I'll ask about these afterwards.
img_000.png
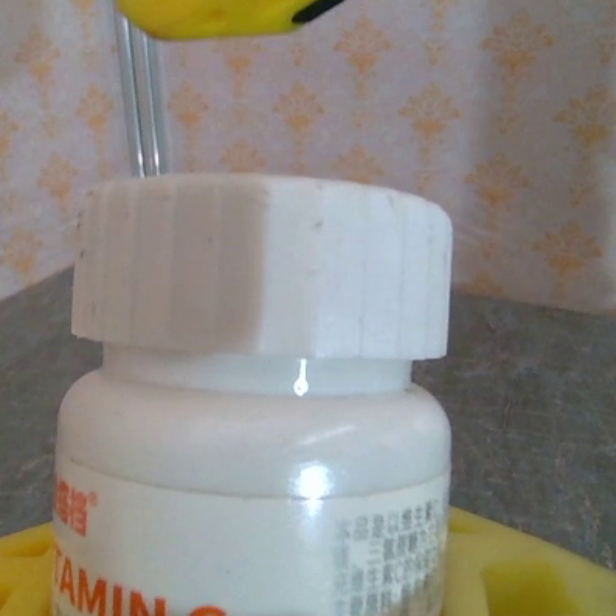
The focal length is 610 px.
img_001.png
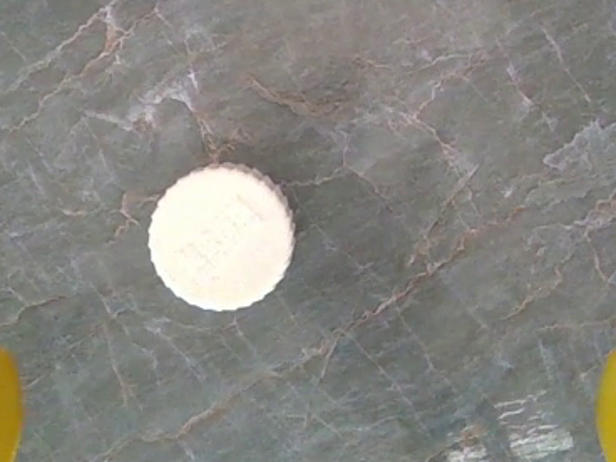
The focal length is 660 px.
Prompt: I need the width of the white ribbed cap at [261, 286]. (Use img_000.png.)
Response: 0.016 m.

